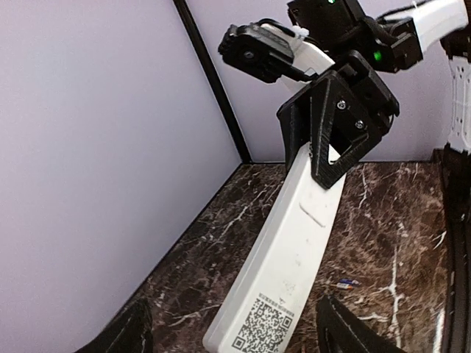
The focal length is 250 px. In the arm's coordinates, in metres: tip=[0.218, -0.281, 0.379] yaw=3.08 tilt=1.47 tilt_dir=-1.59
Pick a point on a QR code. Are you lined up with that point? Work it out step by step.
QR code: pixel (263, 330)
Going straight down, the gripper lands at: (243, 320)
Gap right in the image ≈ 0.006 m
Gap up in the image ≈ -0.001 m
Image right, in the arm's axes = (cos(yaw), sin(yaw)) = (cos(3.08), sin(3.08)) = (-0.998, 0.062)
Image up, in the arm's axes = (-sin(yaw), cos(yaw)) = (-0.062, -0.998)
Move = gap right * image right + gap up * image up = 0.006 * (-0.998, 0.062) + (-0.001) * (-0.062, -0.998) = (-0.006, 0.001) m
Goal = tip + move = (0.218, -0.281) + (-0.006, 0.001) = (0.212, -0.280) m
Length of the move = sqrt((-0.006)^2 + 0.001^2) = 0.006 m
Lined up (within 0.02 m)? 0.006 < 0.02, so yes
